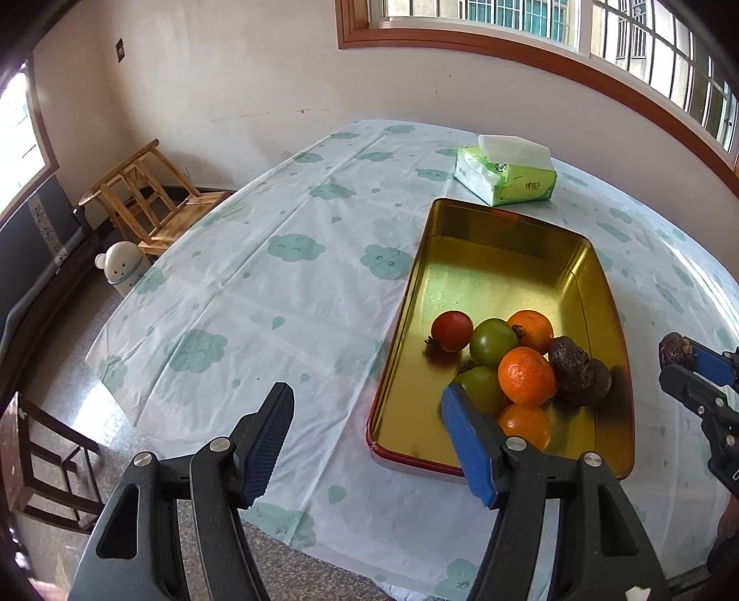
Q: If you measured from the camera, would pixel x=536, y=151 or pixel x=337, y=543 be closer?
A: pixel x=337, y=543
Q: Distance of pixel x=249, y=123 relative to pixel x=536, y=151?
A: 123.5 centimetres
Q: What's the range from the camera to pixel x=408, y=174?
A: 39.1 centimetres
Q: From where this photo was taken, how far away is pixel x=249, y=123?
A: 100.8 centimetres
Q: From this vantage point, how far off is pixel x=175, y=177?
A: 96.4 centimetres
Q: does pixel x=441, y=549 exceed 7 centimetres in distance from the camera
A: yes
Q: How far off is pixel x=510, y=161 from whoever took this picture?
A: 29.7 centimetres
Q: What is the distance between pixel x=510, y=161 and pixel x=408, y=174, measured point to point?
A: 15.5 centimetres
